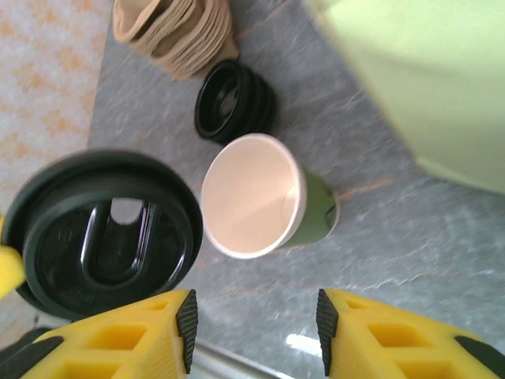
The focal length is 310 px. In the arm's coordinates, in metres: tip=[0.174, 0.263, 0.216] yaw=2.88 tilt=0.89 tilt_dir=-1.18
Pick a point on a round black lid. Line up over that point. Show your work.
Round black lid: pixel (110, 229)
Where the gripper would land: (405, 271)
Gap right in the picture ~ -0.080 m
Gap up in the picture ~ 0.026 m
Picture right, in the arm's axes = (cos(yaw), sin(yaw)) = (cos(2.88), sin(2.88)) = (-0.966, 0.259)
Picture up, in the arm's axes = (-sin(yaw), cos(yaw)) = (-0.259, -0.966)
Move = gap right * picture right + gap up * picture up = -0.080 * (-0.966, 0.259) + 0.026 * (-0.259, -0.966) = (0.071, -0.046) m
New position = tip + move = (0.174, 0.263) + (0.071, -0.046) = (0.245, 0.217) m
Length of the move = sqrt(0.071**2 + (-0.046)**2) = 0.085 m
Already lined up (within 0.02 m)? 0.085 >= 0.02, so no
